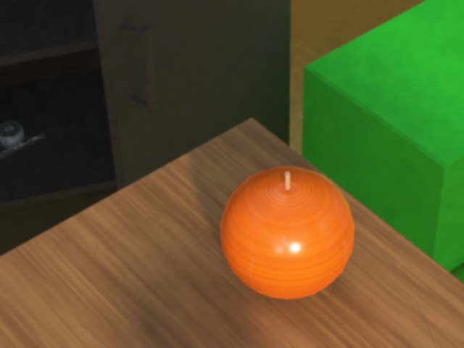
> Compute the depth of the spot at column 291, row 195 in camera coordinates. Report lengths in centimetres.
58
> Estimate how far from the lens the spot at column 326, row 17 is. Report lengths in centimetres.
205
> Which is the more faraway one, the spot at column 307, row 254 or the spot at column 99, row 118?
spot at column 99, row 118
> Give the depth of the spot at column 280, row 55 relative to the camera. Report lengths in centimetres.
164
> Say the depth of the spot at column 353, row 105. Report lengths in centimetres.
155
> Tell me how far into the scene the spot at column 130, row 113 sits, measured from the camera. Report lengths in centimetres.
138
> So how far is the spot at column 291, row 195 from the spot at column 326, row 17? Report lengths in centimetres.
150
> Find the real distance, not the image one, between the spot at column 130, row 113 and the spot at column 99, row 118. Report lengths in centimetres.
48
